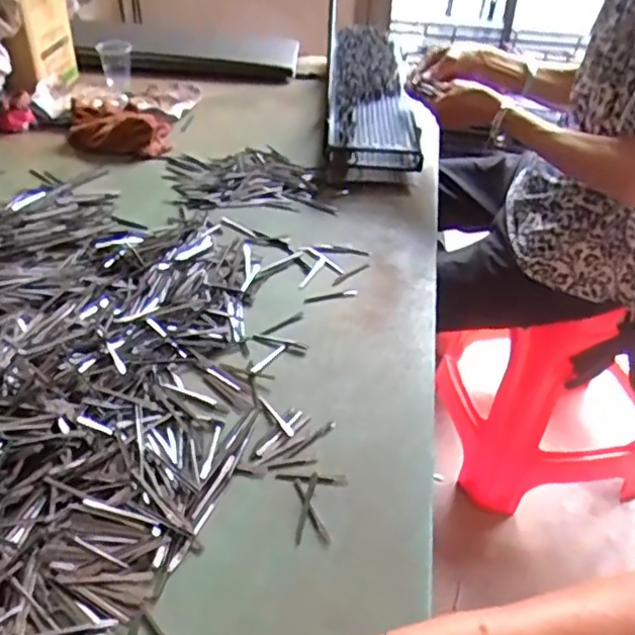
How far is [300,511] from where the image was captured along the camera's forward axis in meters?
0.553

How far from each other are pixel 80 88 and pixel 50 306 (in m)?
0.707

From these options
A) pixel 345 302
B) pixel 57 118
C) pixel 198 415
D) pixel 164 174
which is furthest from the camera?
pixel 57 118

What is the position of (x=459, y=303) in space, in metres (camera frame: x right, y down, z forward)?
(0.229, -0.022, 1.018)

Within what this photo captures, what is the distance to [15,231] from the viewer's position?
0.865m

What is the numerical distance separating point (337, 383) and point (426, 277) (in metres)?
0.238

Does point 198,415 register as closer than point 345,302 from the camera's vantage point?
Yes

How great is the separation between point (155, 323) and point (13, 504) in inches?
9.79

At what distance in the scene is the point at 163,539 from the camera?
51.8 centimetres

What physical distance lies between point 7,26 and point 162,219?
524 millimetres

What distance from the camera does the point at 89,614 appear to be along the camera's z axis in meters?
0.472

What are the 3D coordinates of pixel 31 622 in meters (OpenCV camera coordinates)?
(-0.210, 0.225, 0.465)

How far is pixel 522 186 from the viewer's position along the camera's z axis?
107.4 cm

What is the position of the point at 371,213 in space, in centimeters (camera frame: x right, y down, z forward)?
(8.4, -16.0, 97.6)

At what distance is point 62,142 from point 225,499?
2.693ft

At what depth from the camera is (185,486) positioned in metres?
0.559

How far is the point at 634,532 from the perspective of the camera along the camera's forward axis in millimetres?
1280

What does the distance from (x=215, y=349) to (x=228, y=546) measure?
0.245 metres

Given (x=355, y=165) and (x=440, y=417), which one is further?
(x=440, y=417)

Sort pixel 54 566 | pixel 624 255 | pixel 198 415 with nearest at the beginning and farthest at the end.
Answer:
pixel 54 566, pixel 198 415, pixel 624 255

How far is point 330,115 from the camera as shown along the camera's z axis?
3.574 feet

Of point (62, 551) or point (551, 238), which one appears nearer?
point (62, 551)

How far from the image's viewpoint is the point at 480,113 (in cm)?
99.9
